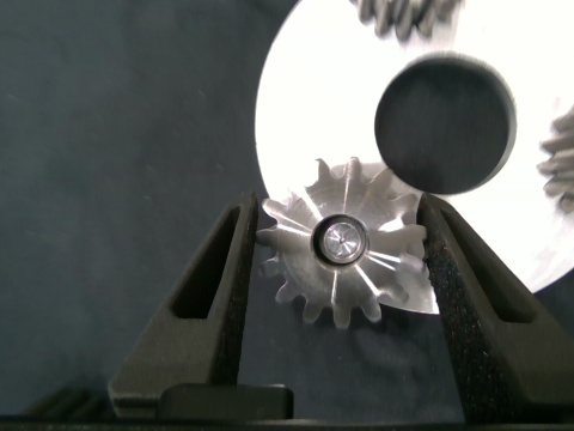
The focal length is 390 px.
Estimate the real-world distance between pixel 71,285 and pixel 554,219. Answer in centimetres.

19.2 centimetres.

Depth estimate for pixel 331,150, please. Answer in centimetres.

14.3 centimetres.

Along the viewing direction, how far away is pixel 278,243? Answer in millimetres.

106 millimetres.

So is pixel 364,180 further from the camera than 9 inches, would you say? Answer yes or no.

No.

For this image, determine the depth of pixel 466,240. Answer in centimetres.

9.7 centimetres.

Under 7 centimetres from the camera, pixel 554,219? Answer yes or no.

No.

